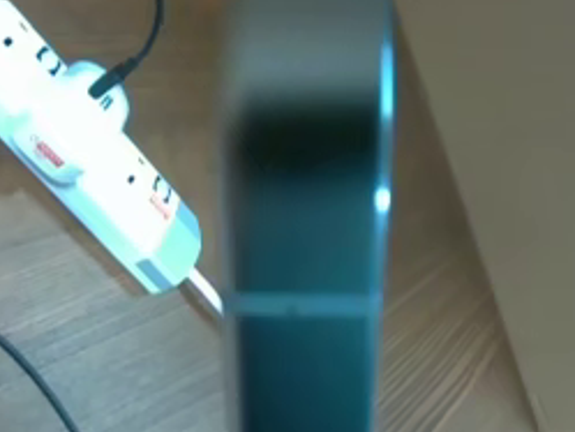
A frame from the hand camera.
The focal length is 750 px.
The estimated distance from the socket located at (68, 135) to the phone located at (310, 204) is 15.8 inches.
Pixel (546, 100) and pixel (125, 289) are 22.0 inches apart.
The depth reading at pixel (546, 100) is 33.4 inches.
